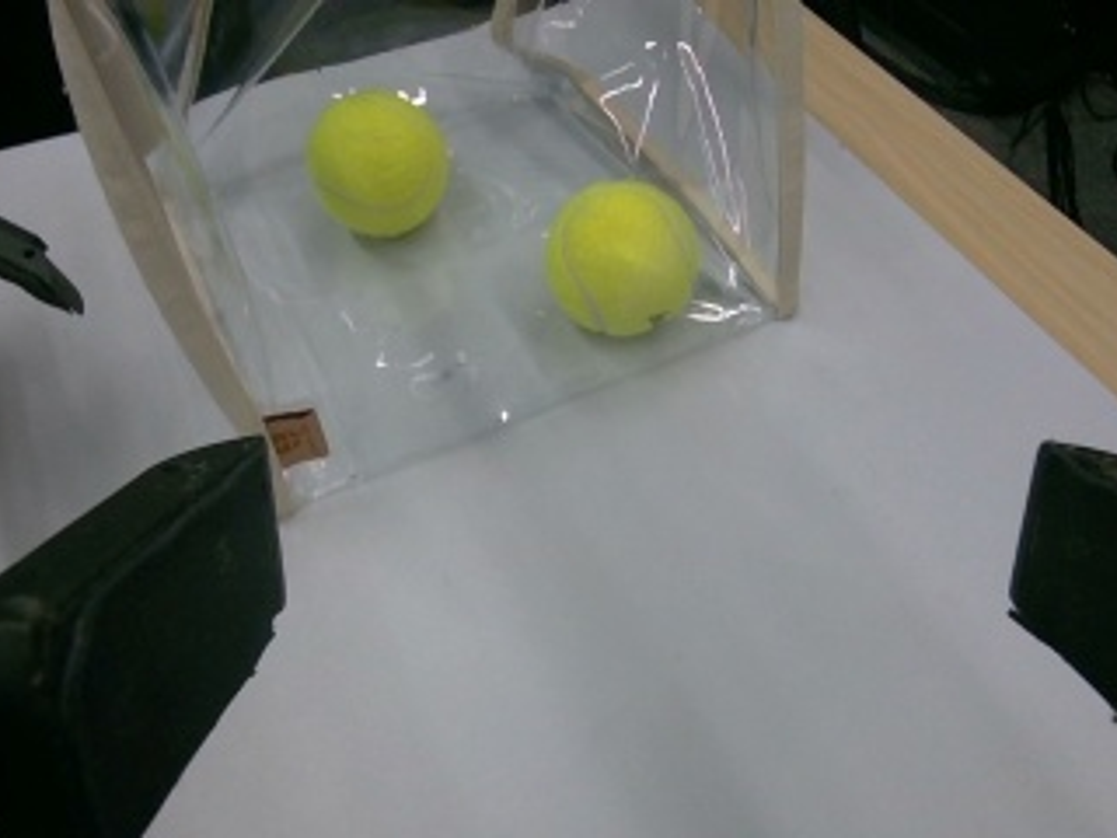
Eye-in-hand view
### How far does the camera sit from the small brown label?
0.272 m or so.

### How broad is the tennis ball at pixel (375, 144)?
Maybe 0.065 m.

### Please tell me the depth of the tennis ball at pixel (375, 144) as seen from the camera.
Roughly 0.346 m from the viewpoint.

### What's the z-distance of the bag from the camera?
About 0.348 m from the camera.

